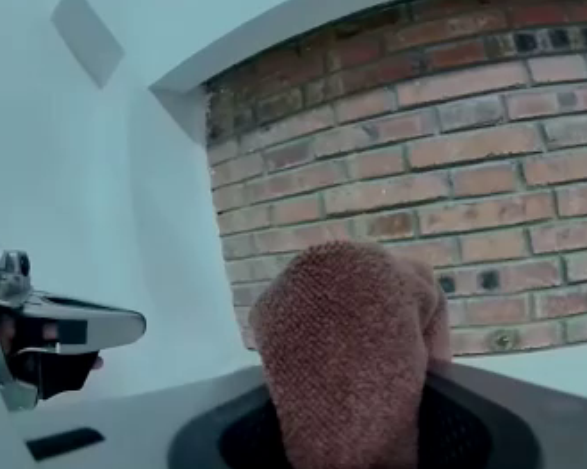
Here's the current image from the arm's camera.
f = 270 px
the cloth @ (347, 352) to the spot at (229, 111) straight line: 69.6 cm
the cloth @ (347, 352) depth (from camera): 7.0 cm
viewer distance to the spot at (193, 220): 66.2 cm
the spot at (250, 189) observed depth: 63.5 cm
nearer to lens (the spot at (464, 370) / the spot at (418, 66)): The spot at (464, 370)
